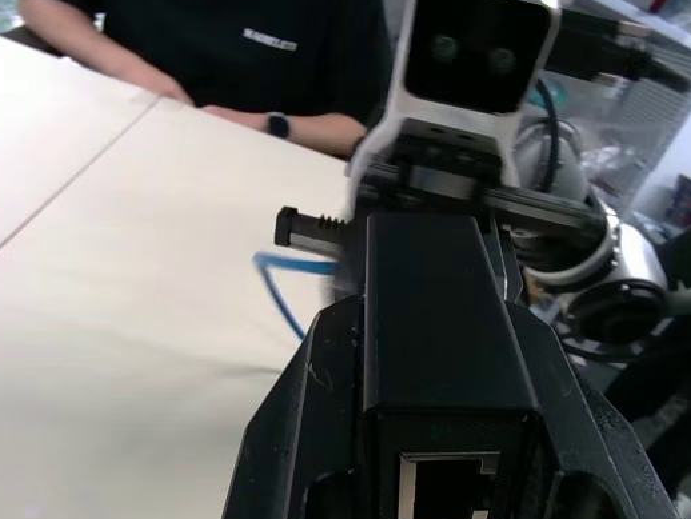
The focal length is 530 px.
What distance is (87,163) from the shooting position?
481mm

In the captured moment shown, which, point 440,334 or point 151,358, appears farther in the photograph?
point 151,358

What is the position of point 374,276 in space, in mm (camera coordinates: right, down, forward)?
(4, 3, 79)

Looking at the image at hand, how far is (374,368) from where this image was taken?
0.211 feet

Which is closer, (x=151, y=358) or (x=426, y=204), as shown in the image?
(x=426, y=204)

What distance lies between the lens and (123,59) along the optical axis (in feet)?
2.726

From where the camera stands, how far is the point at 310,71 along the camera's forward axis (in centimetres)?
89.0

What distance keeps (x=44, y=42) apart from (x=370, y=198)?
0.880 metres

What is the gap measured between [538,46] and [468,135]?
33 mm

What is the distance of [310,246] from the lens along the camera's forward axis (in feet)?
0.601

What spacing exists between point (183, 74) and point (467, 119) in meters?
0.804

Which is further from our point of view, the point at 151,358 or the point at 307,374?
the point at 151,358

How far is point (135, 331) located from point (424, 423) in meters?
0.307

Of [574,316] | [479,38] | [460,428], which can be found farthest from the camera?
[574,316]

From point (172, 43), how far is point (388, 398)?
91.1cm

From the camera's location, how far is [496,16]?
0.440 ft

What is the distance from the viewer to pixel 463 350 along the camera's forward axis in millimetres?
67

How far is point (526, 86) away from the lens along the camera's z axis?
14.6cm

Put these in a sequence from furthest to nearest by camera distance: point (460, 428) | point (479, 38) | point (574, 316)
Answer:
point (574, 316)
point (479, 38)
point (460, 428)

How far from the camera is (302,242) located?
183mm

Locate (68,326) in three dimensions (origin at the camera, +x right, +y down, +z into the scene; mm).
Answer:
(-164, 40, 318)

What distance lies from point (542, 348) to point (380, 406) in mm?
29

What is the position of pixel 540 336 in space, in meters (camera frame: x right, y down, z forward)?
(0.029, 0.012, 0.077)
